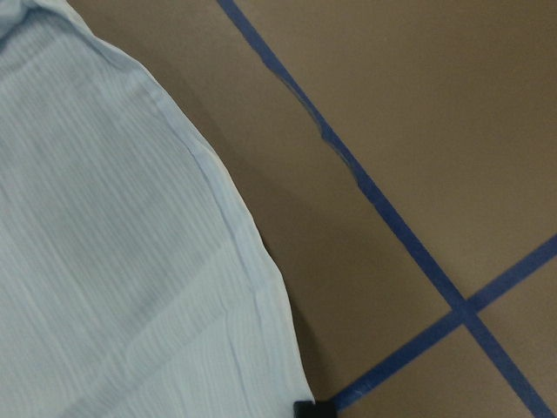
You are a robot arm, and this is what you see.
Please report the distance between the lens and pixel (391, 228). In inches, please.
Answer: 10.2
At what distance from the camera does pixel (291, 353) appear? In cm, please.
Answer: 21.7
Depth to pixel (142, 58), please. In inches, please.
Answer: 11.7
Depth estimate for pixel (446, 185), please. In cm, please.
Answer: 25.7
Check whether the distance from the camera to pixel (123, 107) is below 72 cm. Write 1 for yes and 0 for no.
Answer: 1
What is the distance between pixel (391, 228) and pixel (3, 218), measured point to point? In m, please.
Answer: 0.271
